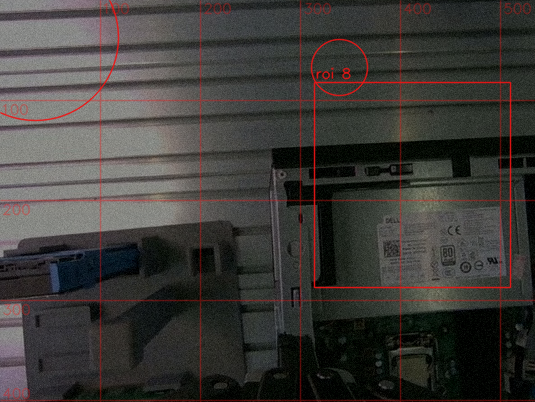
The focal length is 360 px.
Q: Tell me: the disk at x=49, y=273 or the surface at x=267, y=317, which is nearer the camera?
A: the disk at x=49, y=273
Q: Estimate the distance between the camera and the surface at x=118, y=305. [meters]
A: 0.36 metres
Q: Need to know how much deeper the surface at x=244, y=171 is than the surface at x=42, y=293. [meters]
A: 0.16 metres
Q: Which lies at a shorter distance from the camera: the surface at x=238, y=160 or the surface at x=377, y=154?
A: the surface at x=377, y=154
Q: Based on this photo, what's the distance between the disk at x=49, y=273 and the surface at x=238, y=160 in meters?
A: 0.21 metres
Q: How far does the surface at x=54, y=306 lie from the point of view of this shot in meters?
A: 0.36 metres
